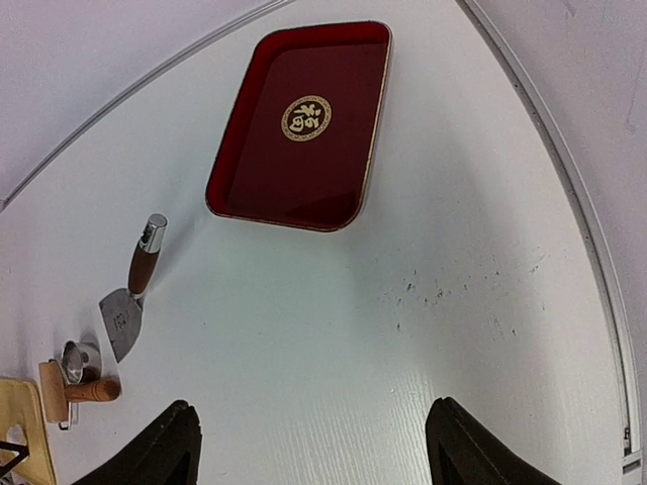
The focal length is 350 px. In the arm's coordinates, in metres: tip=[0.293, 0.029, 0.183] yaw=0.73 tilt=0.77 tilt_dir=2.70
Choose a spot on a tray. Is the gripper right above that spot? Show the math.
Tray: pixel (293, 161)
Spot straight below the gripper: (401, 357)
Gap right in the picture ≈ -0.095 m
Gap up in the picture ≈ 0.186 m
Picture right, in the arm's axes = (cos(yaw), sin(yaw)) = (cos(0.73), sin(0.73)) = (0.745, 0.667)
Picture up, in the arm's axes = (-sin(yaw), cos(yaw)) = (-0.667, 0.745)
Move = gap right * picture right + gap up * picture up = -0.095 * (0.745, 0.667) + 0.186 * (-0.667, 0.745) = (-0.195, 0.075) m
Target = tip + move = (0.293, 0.029) + (-0.195, 0.075) = (0.098, 0.104) m
Distance to move = sqrt((-0.195)^2 + 0.075^2) = 0.209 m
Lined up (within 0.02 m)? 0.209 >= 0.02, so no
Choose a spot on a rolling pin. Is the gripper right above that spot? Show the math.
Rolling pin: pixel (104, 389)
Spot straight below the gripper: (401, 357)
Gap right in the picture ≈ -0.346 m
Gap up in the picture ≈ -0.065 m
Picture right, in the arm's axes = (cos(yaw), sin(yaw)) = (cos(0.73), sin(0.73)) = (0.745, 0.667)
Picture up, in the arm's axes = (-sin(yaw), cos(yaw)) = (-0.667, 0.745)
Move = gap right * picture right + gap up * picture up = -0.346 * (0.745, 0.667) + (-0.065) * (-0.667, 0.745) = (-0.214, -0.279) m
Target = tip + move = (0.293, 0.029) + (-0.214, -0.279) = (0.079, -0.250) m
Distance to move = sqrt((-0.214)^2 + (-0.279)^2) = 0.352 m
Lined up (within 0.02 m)? 0.352 >= 0.02, so no
